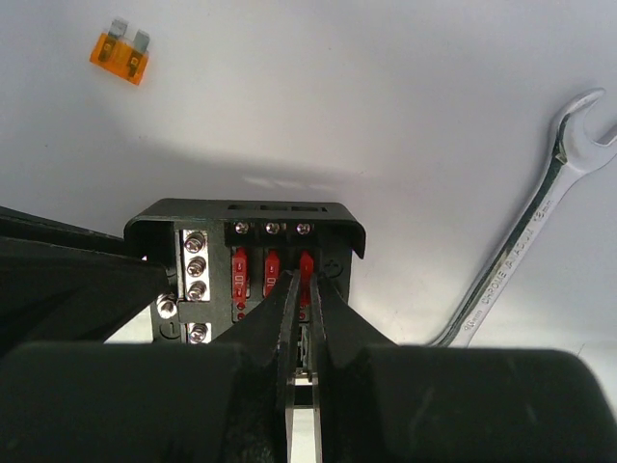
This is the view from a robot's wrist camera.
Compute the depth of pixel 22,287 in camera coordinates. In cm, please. about 9.9 cm
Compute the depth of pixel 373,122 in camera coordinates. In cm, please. about 16.1 cm
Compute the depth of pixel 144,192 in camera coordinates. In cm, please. about 16.1 cm
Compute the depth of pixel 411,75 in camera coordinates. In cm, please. about 15.6 cm
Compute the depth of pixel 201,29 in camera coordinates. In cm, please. about 14.4 cm
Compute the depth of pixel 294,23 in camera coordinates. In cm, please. about 14.6 cm
